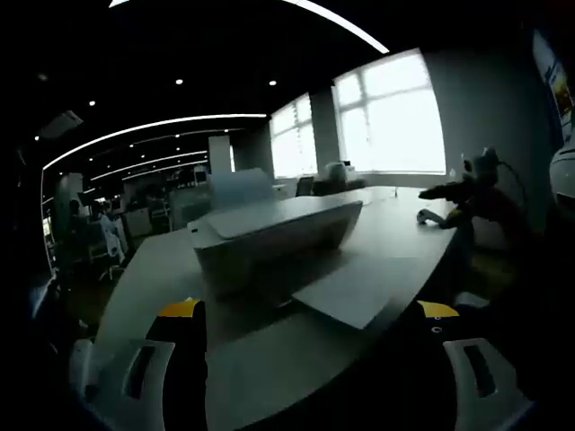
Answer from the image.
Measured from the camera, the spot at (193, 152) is 4.17 metres away.
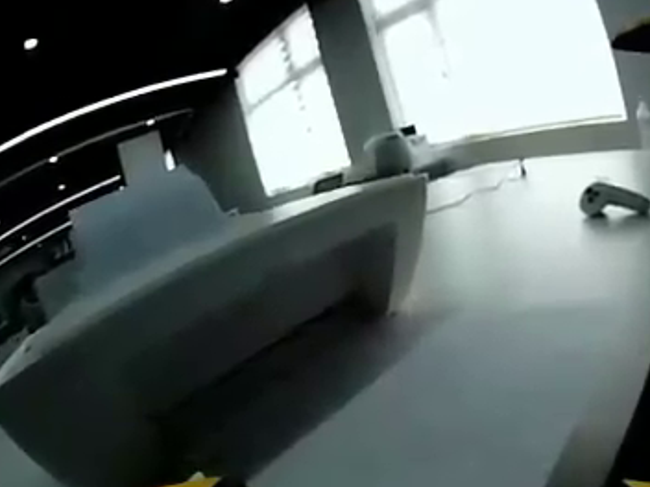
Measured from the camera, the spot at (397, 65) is 2.65 metres away.
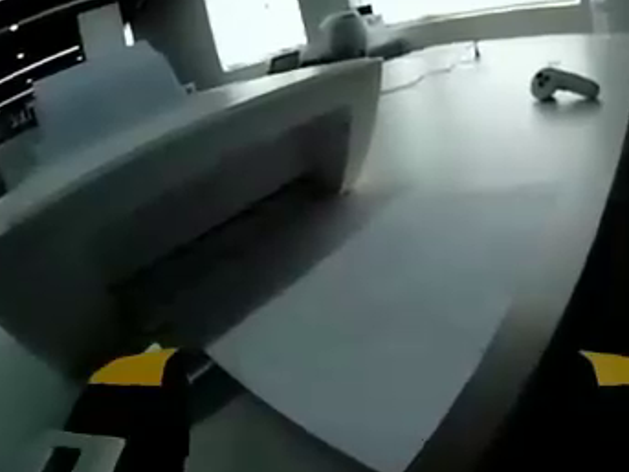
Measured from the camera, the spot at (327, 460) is 0.18 metres away.
